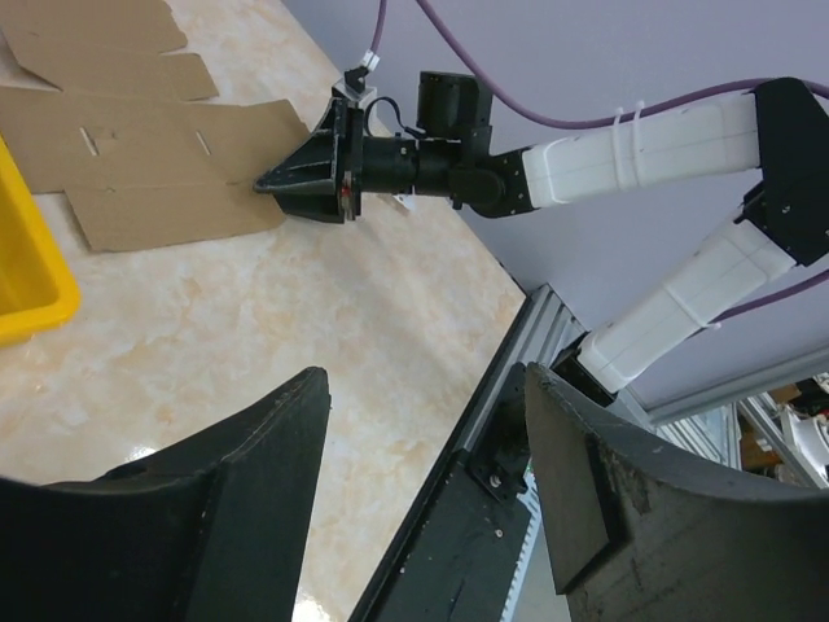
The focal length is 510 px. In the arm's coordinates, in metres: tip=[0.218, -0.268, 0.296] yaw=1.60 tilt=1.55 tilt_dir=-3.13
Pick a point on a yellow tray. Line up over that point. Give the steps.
Yellow tray: pixel (39, 288)
Where the gripper would land: (159, 552)
Error right in the picture ≈ -0.125 m
Error up in the picture ≈ 0.124 m
Picture right, in the arm's axes = (cos(yaw), sin(yaw)) = (cos(1.60), sin(1.60)) = (-0.029, 1.000)
Picture up, in the arm's axes = (-sin(yaw), cos(yaw)) = (-1.000, -0.029)
Move = error right × picture right + error up × picture up = -0.125 × (-0.029, 1.000) + 0.124 × (-1.000, -0.029) = (-0.120, -0.129) m
Goal = tip + move = (0.218, -0.268) + (-0.120, -0.129) = (0.098, -0.397) m
Distance to move = √((-0.120)² + (-0.129)²) = 0.176 m
Lined up already (within 0.02 m)? 0.176 ≥ 0.02, so no
